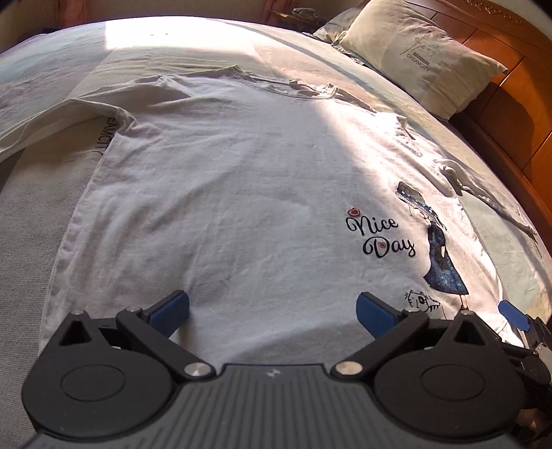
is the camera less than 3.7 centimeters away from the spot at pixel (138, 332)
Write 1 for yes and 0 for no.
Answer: 0
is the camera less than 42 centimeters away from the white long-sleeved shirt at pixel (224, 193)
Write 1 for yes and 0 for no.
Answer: 1
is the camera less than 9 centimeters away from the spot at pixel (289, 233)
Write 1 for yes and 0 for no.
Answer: 0
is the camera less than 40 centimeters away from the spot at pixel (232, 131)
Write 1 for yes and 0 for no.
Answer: 1
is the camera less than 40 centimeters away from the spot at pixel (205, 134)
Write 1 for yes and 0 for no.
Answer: 1
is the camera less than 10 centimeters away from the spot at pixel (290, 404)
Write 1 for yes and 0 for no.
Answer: 1
